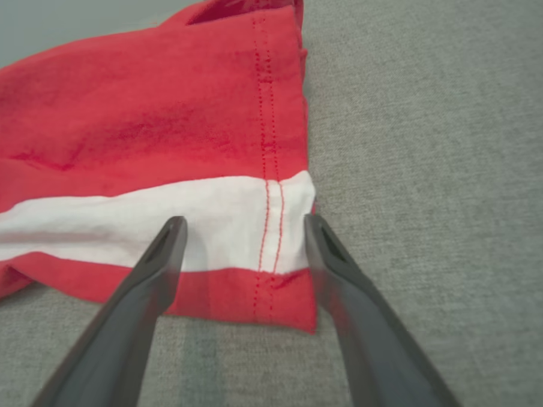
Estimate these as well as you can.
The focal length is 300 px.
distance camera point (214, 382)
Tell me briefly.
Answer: It's roughly 96 millimeters from the lens.
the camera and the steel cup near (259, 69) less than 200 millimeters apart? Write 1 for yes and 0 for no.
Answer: I don't see any steel cup in this image.
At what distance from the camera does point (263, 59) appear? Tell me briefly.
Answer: The depth is 131 millimeters.
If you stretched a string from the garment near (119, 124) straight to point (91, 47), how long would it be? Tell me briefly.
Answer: Somewhere around 45 millimeters.
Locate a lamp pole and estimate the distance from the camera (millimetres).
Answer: I can't find the lamp pole in this picture.
